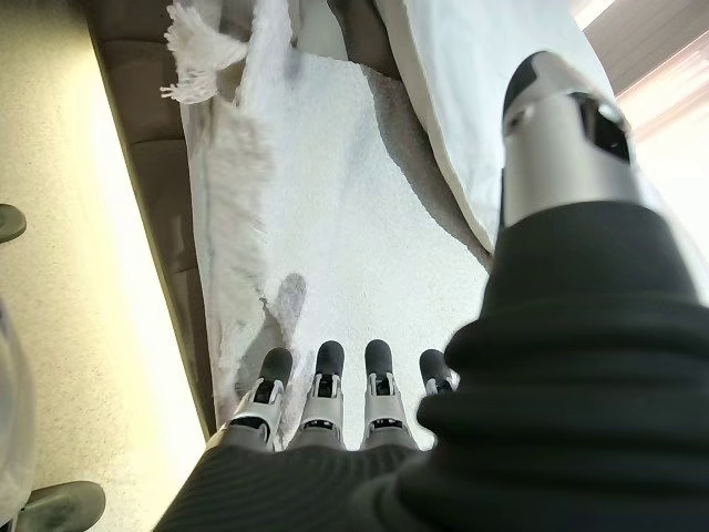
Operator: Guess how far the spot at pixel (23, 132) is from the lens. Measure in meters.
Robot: 0.572 m.
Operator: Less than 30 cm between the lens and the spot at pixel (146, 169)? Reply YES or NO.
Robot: NO.
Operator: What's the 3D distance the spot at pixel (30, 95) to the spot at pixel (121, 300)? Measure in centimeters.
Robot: 41.5 cm.
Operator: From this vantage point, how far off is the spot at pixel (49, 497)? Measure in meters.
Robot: 0.388 m.
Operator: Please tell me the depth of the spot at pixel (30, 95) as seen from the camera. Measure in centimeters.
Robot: 60.3 cm.
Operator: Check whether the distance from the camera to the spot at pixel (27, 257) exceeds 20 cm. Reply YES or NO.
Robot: YES.
